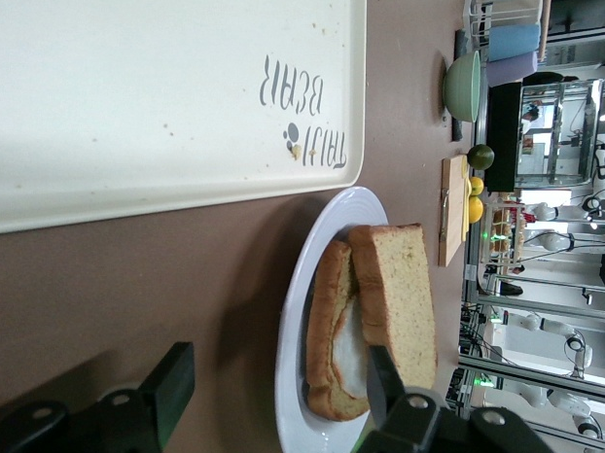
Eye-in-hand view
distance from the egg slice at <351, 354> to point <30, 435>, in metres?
0.218
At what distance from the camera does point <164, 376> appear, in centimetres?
12.6
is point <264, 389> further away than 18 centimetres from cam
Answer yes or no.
yes
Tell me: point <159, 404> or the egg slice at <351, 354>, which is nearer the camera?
point <159, 404>
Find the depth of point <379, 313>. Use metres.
0.264
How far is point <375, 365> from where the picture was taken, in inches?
5.4
